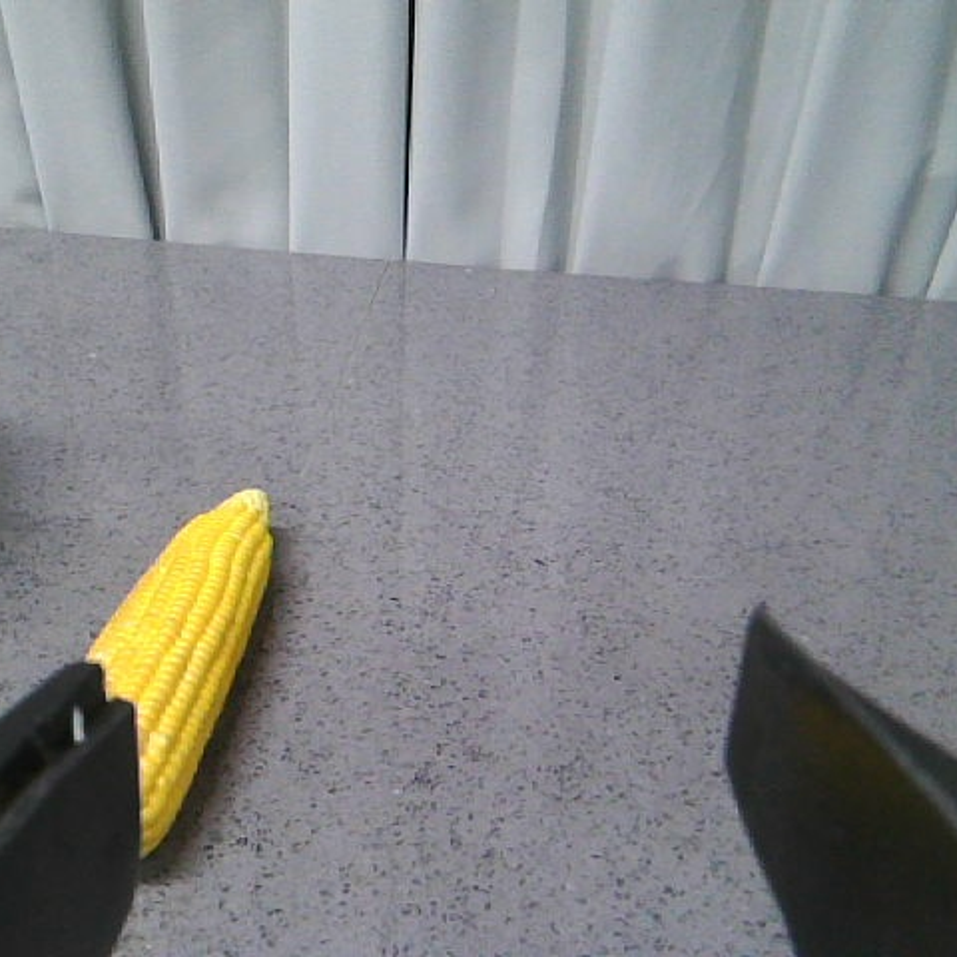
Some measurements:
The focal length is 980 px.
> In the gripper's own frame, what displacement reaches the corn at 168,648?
left by 86 millimetres / down by 107 millimetres / forward by 190 millimetres
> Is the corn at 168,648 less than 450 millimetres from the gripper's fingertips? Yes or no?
yes
